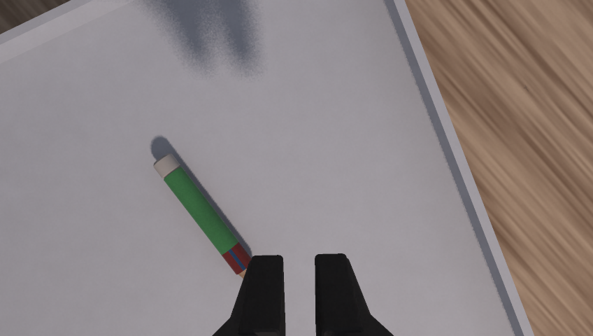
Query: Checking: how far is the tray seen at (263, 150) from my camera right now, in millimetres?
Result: 212 millimetres
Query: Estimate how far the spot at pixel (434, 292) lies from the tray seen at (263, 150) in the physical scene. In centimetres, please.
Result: 10.3 centimetres
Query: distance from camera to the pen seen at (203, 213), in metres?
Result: 0.207 metres
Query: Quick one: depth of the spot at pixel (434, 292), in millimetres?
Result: 213 millimetres
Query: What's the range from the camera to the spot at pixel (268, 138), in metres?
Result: 0.211 metres
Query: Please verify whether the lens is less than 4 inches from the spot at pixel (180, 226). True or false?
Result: false
